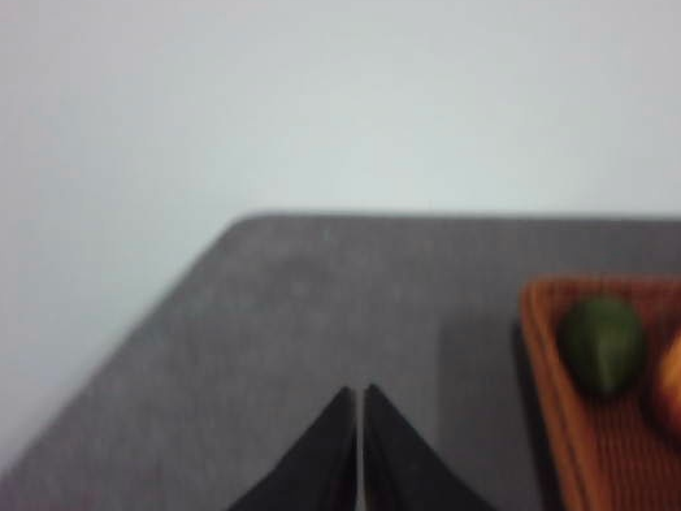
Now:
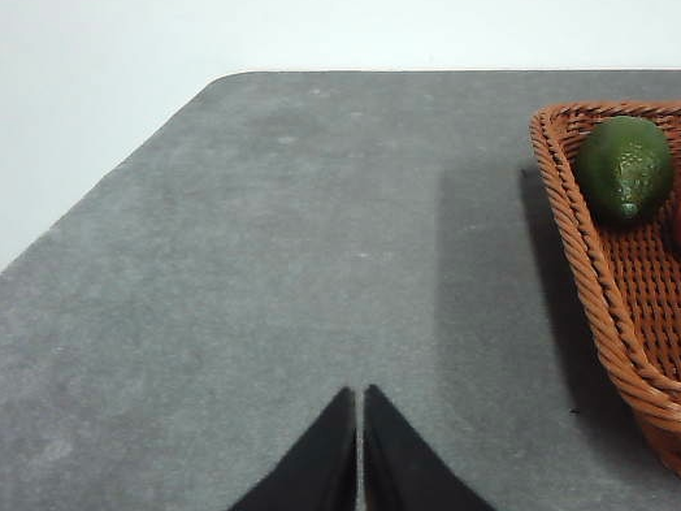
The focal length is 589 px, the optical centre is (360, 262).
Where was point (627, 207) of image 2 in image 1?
[606, 384]
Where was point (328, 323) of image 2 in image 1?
hidden
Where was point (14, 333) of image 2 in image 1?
[52, 499]
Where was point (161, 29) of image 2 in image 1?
[188, 177]
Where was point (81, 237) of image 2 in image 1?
[112, 394]
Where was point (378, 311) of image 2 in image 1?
hidden
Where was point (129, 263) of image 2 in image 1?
[156, 424]
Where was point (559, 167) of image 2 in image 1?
[544, 347]
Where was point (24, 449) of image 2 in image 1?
out of view
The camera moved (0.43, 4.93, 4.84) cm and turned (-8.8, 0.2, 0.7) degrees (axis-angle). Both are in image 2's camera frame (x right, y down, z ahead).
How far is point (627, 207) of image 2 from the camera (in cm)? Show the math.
Match in image 1: (606, 384)
Lens distortion: small
Without the rotation = (606, 384) rotated by (8.8, -0.2, -0.7) degrees = (600, 289)
Disparity in y = 289 - 207 = 82 px
Pixels from centre = 289 - 262 = 27 px
Depth = (focal length * move down - pixels from centre * move ahead) / disparity = (589 * 4.93 - 27 * 4.84) / 82 = (2903.77 - 130.68) / 82 = 2773.09 / 82 = 33.8 cm
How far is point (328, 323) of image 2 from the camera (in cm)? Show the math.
Match in image 1: hidden, so can't triangulate
Depth ≈ 32.0 cm
